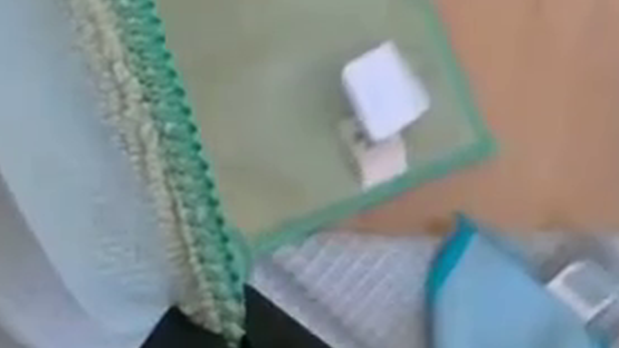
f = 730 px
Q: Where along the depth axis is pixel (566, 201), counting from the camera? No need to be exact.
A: Looks like 37 centimeters.
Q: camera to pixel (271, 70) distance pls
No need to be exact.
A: I'd estimate 33 centimeters.
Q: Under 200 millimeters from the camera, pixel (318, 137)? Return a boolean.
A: False
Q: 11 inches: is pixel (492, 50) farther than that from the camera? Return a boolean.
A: True
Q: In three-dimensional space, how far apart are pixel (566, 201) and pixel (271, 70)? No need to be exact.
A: About 16 centimeters, straight-line.
